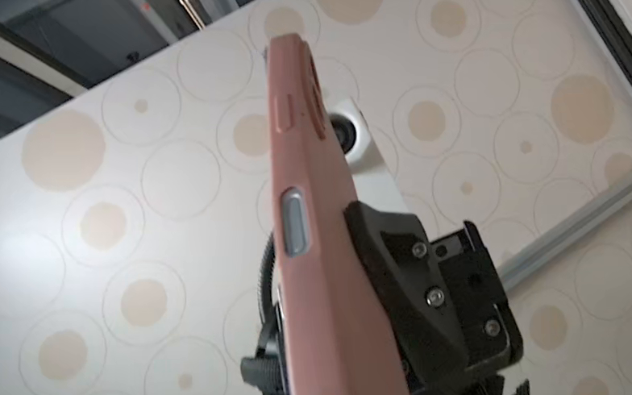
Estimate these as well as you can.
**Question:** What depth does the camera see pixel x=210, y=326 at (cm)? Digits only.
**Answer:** 79.2

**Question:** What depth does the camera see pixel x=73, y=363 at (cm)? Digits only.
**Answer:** 80.0

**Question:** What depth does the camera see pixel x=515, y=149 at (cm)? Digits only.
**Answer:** 77.5

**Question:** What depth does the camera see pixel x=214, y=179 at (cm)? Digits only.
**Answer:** 80.6

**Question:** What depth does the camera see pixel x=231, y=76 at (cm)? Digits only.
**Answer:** 81.5

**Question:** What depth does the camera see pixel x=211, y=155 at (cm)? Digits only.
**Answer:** 80.9

